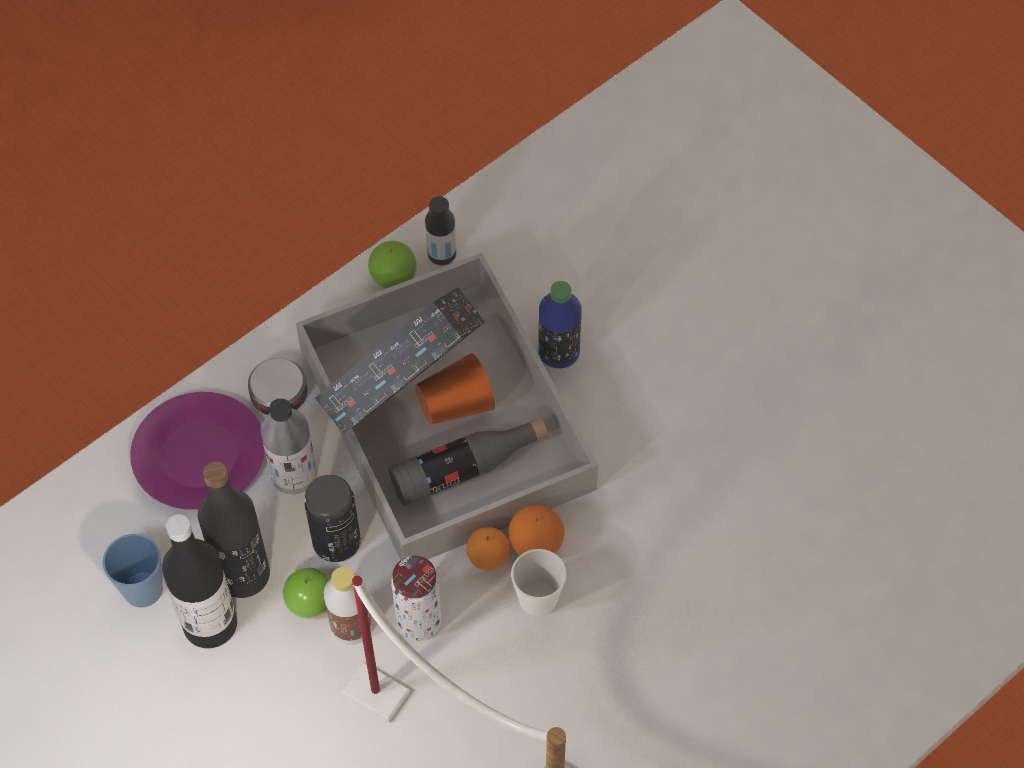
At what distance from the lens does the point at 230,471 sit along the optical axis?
2926mm

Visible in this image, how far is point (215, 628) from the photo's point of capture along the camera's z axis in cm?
274.1

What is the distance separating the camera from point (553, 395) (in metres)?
2.910

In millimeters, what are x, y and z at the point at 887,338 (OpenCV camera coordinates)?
(565, -68, 3040)

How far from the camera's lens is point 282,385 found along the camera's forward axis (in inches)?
116.68

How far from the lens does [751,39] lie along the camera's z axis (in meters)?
3.340

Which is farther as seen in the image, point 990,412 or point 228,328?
point 228,328

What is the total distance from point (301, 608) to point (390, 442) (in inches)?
12.15

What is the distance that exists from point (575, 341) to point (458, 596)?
1.384ft

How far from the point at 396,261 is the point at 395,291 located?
59mm

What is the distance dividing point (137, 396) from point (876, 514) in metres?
1.736

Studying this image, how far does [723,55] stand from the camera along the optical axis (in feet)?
10.902

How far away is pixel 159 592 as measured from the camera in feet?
9.229

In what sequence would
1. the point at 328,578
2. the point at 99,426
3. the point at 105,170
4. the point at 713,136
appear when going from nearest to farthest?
the point at 328,578 < the point at 713,136 < the point at 99,426 < the point at 105,170

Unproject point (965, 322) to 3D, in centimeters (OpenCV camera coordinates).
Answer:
(68.5, -9.3, 305.4)

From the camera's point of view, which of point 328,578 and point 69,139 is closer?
point 328,578

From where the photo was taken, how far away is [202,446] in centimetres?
294.7
